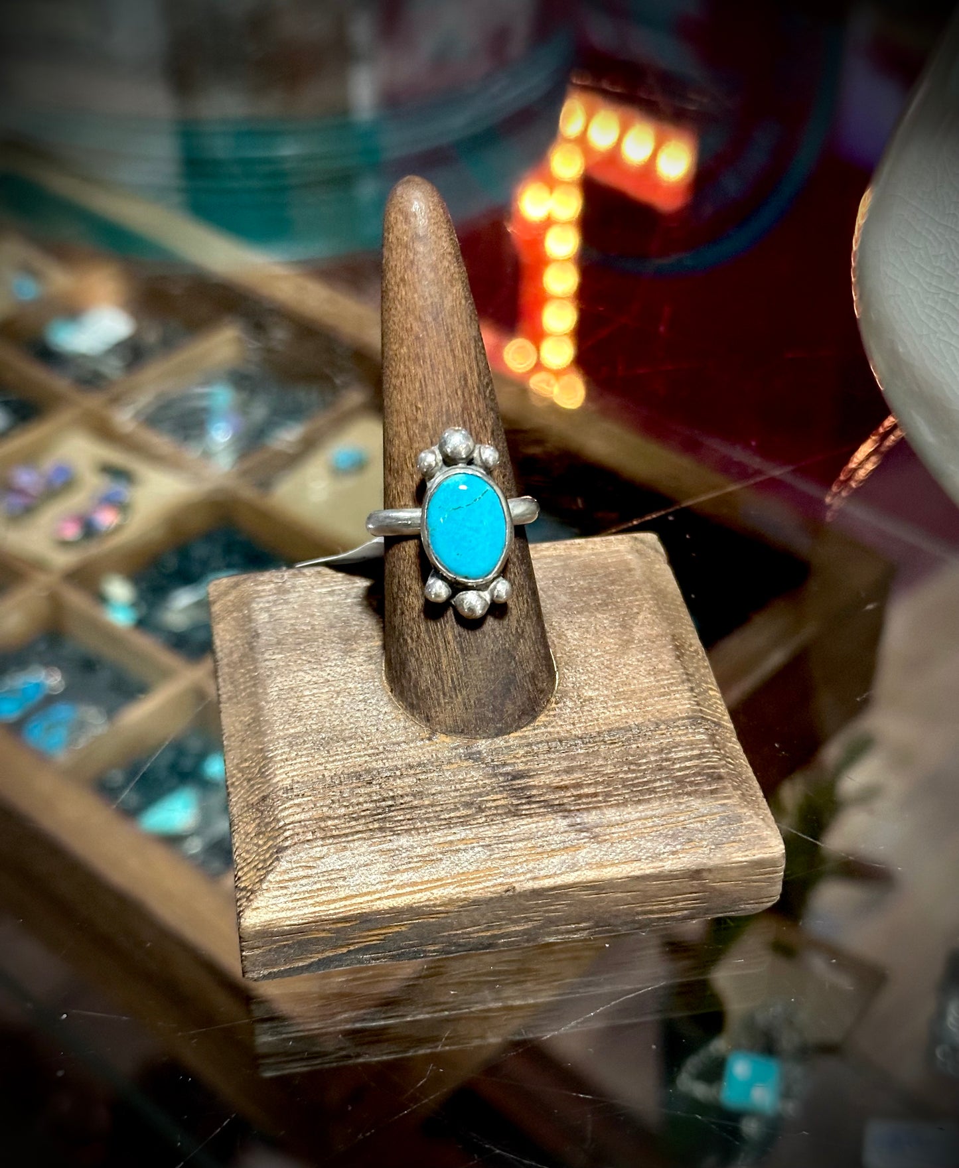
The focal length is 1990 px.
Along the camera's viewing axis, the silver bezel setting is 25 centimetres out.
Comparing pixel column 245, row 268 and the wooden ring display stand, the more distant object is pixel column 245, row 268.
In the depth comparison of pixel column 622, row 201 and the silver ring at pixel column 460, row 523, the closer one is the silver ring at pixel column 460, row 523.
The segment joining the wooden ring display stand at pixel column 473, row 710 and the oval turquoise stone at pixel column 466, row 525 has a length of 3 centimetres.
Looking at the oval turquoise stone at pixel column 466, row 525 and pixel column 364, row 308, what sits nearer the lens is the oval turquoise stone at pixel column 466, row 525.
